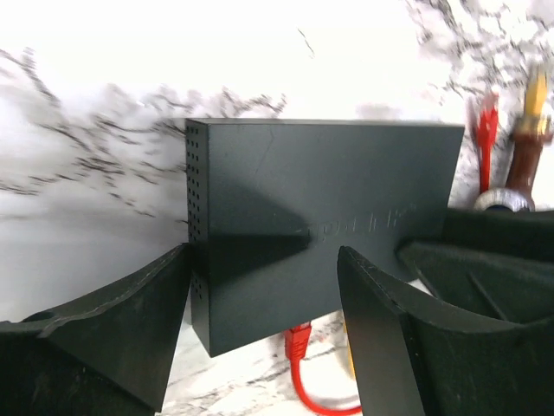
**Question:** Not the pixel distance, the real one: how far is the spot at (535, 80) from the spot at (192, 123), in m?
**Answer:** 0.294

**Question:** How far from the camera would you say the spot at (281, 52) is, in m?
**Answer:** 0.147

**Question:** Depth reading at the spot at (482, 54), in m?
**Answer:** 0.226

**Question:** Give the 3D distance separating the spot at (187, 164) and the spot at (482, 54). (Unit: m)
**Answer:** 0.214

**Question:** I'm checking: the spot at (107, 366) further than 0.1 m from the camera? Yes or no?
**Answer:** no

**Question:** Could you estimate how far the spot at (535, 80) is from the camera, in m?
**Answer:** 0.275

